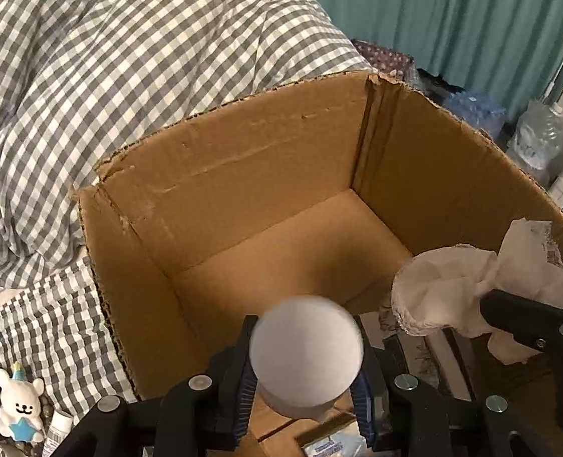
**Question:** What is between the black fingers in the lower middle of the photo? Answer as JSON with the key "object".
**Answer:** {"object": "round pale grey object"}

**Question:** Say the depth of the open cardboard box seen at (x=262, y=184). Give it in millimetres.
**Answer:** Roughly 249 millimeters.

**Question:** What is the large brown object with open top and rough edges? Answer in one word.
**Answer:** Box

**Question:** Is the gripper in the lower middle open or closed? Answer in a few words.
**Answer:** Open, with its fingers apart

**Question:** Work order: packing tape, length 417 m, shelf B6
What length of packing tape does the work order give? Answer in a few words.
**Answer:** 417 m

**Question:** Estimate how far from the lens the spot at (x=416, y=172) is. Give it in millimetres.
**Answer:** Roughly 227 millimeters.

